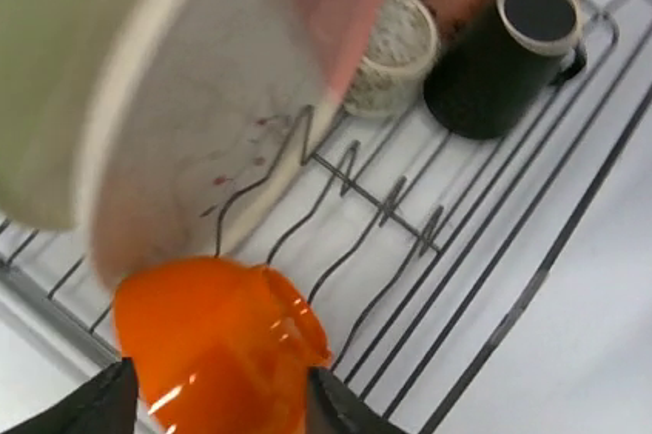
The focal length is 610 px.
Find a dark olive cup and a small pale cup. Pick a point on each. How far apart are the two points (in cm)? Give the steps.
Dark olive cup: pixel (507, 34), depth ~ 31.6 cm
Small pale cup: pixel (392, 56), depth ~ 35.0 cm
Difference in the image plane ~ 5.3 cm
Depth difference = 35.0 - 31.6 = 3.4 cm
Straight-line distance = sqrt(difference in the image plane**2 + depth difference**2) = sqrt(5.3**2 + 3.4**2) = 6.3 cm
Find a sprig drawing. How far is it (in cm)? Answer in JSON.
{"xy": [259, 122], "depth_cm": 29.7}
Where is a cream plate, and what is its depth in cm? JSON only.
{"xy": [31, 71], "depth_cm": 23.4}
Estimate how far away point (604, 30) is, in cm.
45.3
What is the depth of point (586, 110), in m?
0.434
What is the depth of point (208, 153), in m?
0.271
